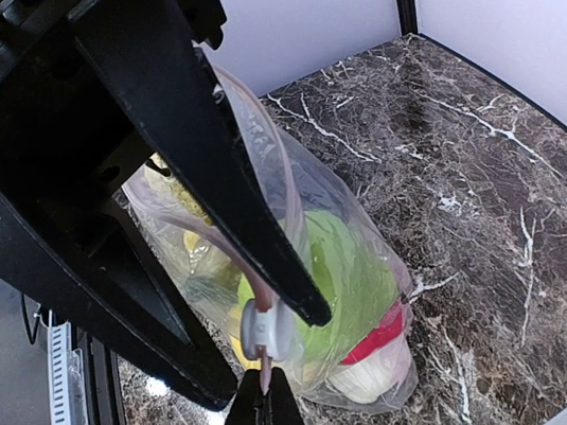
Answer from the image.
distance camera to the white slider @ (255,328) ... 8.6 cm
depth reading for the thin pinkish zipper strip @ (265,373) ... 8.5 cm
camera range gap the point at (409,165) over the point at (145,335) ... 40.6 cm
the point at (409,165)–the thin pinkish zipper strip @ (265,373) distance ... 43.2 cm
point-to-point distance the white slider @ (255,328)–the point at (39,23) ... 8.4 cm
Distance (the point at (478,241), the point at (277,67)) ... 50.3 cm
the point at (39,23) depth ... 5.4 cm
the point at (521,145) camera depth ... 43.1 cm
